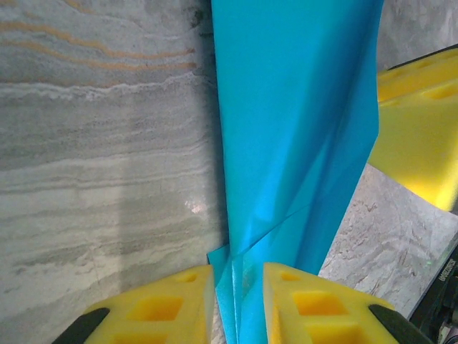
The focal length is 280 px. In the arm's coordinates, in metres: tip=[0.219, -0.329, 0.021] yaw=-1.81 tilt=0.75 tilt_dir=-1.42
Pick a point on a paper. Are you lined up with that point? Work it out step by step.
Paper: pixel (293, 122)
Spot straight below the gripper: (228, 273)
Offset right in the image ≈ 0.028 m
Offset up in the image ≈ 0.051 m
Image right, in the arm's axes = (cos(yaw), sin(yaw)) = (cos(-1.81), sin(-1.81)) = (-0.237, -0.972)
Image up, in the arm's axes = (-sin(yaw), cos(yaw)) = (0.972, -0.237)
Move = offset right × image right + offset up × image up = 0.028 × (-0.237, -0.972) + 0.051 × (0.972, -0.237) = (0.043, -0.039) m
Target = tip + move = (0.219, -0.329) + (0.043, -0.039) = (0.262, -0.368) m
Length of the move = √(0.043² + (-0.039)²) = 0.058 m
Lined up (within 0.02 m)? 0.058 ≥ 0.02, so no
